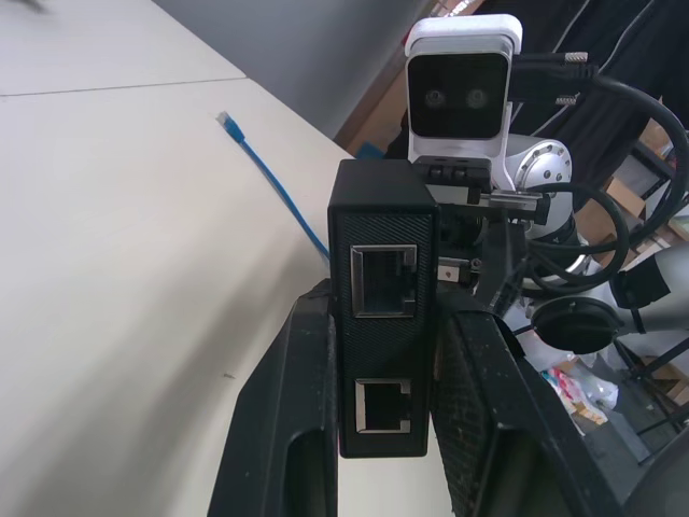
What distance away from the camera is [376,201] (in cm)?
7.9

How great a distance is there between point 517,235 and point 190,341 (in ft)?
0.583

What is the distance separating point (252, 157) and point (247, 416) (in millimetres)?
423

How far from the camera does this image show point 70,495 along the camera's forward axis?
6.09 inches

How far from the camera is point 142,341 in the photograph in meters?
0.218

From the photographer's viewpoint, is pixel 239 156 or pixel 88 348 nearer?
pixel 88 348

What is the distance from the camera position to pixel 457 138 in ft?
0.618

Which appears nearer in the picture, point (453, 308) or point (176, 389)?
point (453, 308)

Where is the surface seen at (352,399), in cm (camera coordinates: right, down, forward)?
(0.2, 2.9, 8.8)

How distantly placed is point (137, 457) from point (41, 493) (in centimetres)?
3.4

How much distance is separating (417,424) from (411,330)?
0.071 ft

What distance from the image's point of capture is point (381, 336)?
83 millimetres

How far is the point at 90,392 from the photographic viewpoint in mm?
185

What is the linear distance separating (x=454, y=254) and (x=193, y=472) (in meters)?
0.151

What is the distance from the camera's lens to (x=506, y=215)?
187mm

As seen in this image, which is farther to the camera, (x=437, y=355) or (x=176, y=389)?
(x=176, y=389)

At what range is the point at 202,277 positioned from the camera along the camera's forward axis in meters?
0.280

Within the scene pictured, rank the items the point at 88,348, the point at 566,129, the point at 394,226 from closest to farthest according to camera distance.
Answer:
the point at 394,226 → the point at 88,348 → the point at 566,129

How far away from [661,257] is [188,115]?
446mm

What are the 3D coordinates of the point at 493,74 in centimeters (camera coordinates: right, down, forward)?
(5.7, -7.1, 16.1)

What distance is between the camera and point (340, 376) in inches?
3.40

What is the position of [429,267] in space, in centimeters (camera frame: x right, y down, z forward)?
(1.6, 0.1, 8.1)

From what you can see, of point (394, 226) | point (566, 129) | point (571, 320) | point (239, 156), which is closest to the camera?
point (394, 226)
